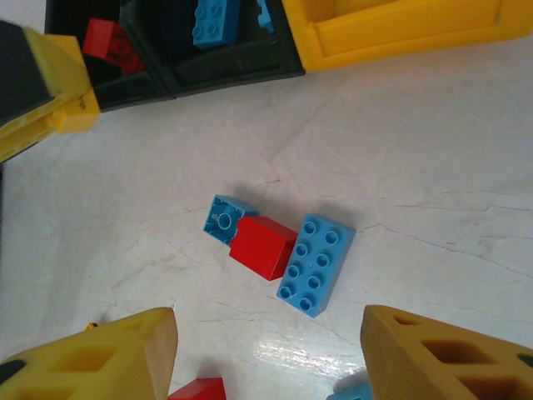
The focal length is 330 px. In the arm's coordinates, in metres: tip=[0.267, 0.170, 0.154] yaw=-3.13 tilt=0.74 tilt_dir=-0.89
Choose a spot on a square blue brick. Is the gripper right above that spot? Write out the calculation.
Square blue brick: pixel (215, 28)
Going straight down, the gripper lands at: (375, 271)
Offset right in the image: about -0.109 m
Offset up in the image: about 0.190 m
Image right, in the arm's axes = (cos(yaw), sin(yaw)) = (cos(-3.13), sin(-3.13)) = (-1.000, -0.012)
Image up, in the arm's axes = (-sin(yaw), cos(yaw)) = (0.012, -1.000)
Move = offset right * image right + offset up * image up = -0.109 * (-1.000, -0.012) + 0.190 * (0.012, -1.000) = (0.111, -0.189) m
Goal = tip + move = (0.267, 0.170) + (0.111, -0.189) = (0.378, -0.019) m
Length of the move = sqrt(0.111^2 + (-0.189)^2) = 0.219 m
Lined up (within 0.02 m)? 0.219 >= 0.02, so no
